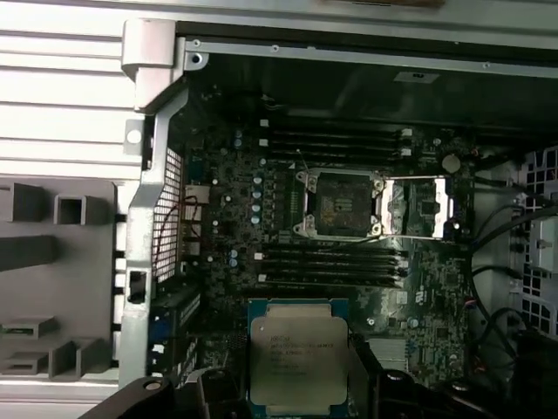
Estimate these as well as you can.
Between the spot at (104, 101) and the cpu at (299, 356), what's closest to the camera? The cpu at (299, 356).
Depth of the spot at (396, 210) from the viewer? 36.6 cm.
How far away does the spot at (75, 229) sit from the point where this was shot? 37.2 cm.
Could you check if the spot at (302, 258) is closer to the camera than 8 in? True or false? False.
